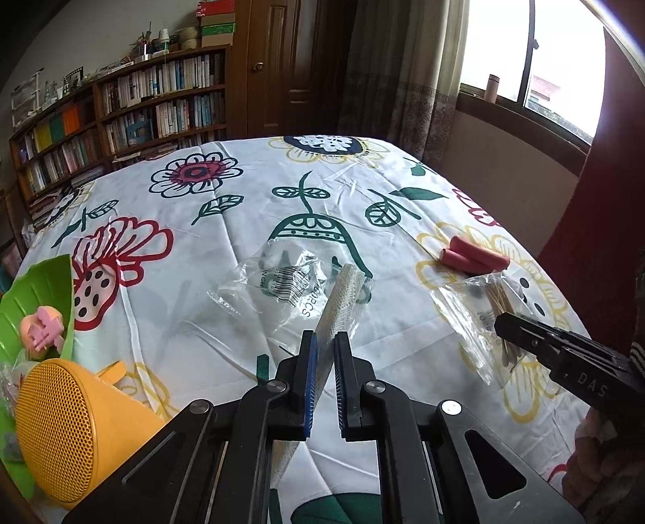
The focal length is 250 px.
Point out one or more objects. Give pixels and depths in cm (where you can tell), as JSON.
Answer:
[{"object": "floral tablecloth", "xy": [226, 250], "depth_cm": 21.3}, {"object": "white mesh strip", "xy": [343, 298]}]

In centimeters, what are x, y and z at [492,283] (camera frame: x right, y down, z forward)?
(13.5, 0.9, 16.5)

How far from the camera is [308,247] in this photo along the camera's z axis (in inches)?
9.07

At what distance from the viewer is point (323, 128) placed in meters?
1.64

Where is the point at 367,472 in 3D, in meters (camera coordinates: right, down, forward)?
(0.026, 0.115, 0.108)

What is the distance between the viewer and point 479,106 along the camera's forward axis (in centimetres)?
83.0

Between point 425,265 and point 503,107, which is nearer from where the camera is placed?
point 425,265

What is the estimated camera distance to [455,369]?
0.16 m

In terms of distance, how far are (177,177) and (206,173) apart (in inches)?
1.91

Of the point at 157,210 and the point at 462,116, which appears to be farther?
the point at 462,116

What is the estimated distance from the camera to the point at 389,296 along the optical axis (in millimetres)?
199

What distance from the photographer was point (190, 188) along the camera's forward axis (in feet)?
0.93

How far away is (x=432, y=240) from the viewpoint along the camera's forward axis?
0.863ft

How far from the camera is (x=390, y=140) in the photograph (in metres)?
1.31

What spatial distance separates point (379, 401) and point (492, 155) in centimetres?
129.0

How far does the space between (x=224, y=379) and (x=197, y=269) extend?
0.10 meters

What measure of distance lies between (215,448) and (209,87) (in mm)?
1557

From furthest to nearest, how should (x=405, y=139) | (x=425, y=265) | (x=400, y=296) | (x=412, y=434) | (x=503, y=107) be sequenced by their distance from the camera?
(x=405, y=139), (x=503, y=107), (x=425, y=265), (x=400, y=296), (x=412, y=434)
